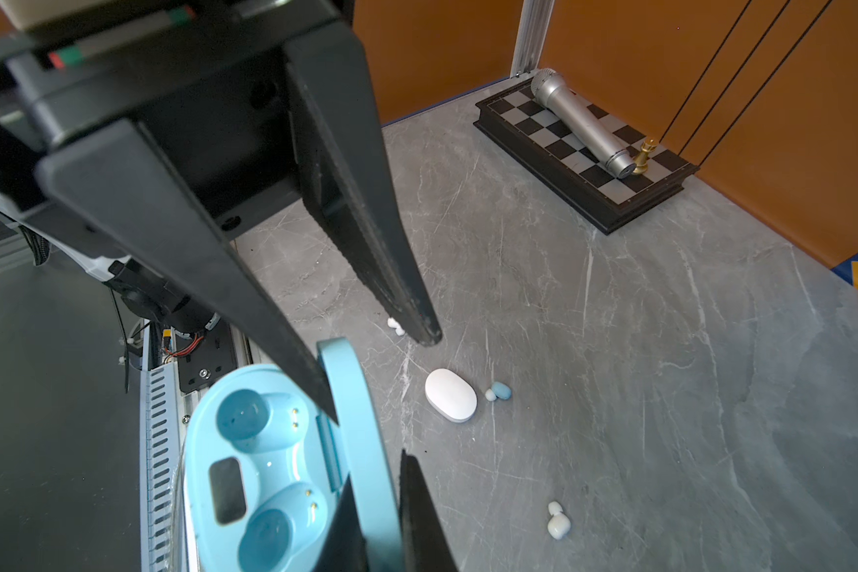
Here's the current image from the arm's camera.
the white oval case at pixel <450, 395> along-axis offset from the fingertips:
210 mm
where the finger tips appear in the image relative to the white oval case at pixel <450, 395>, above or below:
below
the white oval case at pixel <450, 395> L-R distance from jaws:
67 mm to the right
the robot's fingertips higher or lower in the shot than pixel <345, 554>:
higher
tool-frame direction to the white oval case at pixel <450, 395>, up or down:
down
